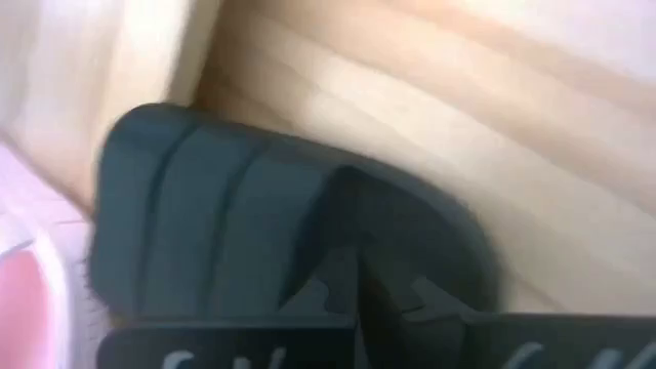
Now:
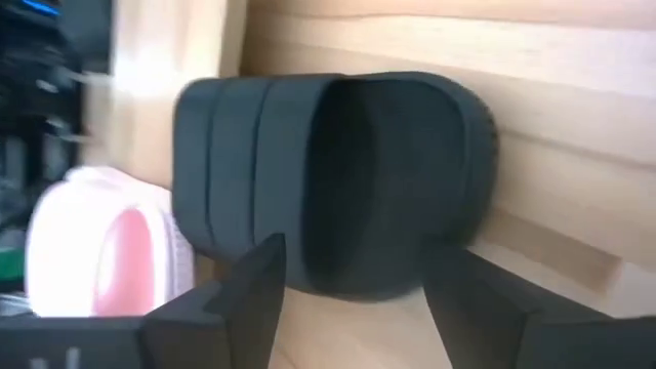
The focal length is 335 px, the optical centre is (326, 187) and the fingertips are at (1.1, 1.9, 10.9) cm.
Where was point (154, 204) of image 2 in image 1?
[55, 241]
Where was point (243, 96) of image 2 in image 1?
[212, 155]
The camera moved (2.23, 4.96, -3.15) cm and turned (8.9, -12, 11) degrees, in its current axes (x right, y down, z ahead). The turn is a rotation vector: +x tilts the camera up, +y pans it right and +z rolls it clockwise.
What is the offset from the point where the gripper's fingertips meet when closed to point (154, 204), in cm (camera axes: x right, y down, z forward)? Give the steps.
In image 1: (55, 241)
Lens distortion: small
Without the rotation = (55, 241) rotated by (-8.9, 12, -11) degrees = (164, 326)
Disparity in y = 326 − 204 = 122 px
Pixels from centre = 326 − 187 = 139 px
Depth = (focal length × move down − pixels from centre × move ahead) / disparity = (335 × 4.96 − 139 × (-3.15)) / 122 = (1661.6 − (-437.85)) / 122 = 2099.45 / 122 = 17.2 cm
Right of the camera = (x − centre x) × depth / focal length = (154 − 326) × 17.2 / 335 = -8.8 cm
Down from the camera = (y − centre y) × depth / focal length = (204 − 187) × 17.2 / 335 = 0.9 cm
From the fingertips = (right, down, depth) − fingertips = (-8.8, 0.9, 17.2) − (1.1, 1.9, 10.9) = (-9.9, -1.0, 6.3) cm
Between the fingers? no
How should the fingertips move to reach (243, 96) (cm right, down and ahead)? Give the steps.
In image 1: (212, 155)
Lens distortion: small
Without the rotation = (212, 155) rotated by (-8.9, 12, -11) degrees = (287, 222)
Disparity in y = 222 − 96 = 126 px
Pixels from centre = 222 − 187 = 35 px
Depth = (focal length × move down − pixels from centre × move ahead) / disparity = (335 × 4.96 − 35 × (-3.15)) / 126 = (1661.6 − (-110.25)) / 126 = 1771.85 / 126 = 14.1 cm
Right of the camera = (x − centre x) × depth / focal length = (243 − 326) × 14.1 / 335 = -3.5 cm
Down from the camera = (y − centre y) × depth / focal length = (96 − 187) × 14.1 / 335 = -3.8 cm
From the fingertips = (right, down, depth) − fingertips = (-3.5, -3.8, 14.1) − (1.1, 1.9, 10.9) = (-4.6, -5.7, 3.2) cm
Between the fingers? no
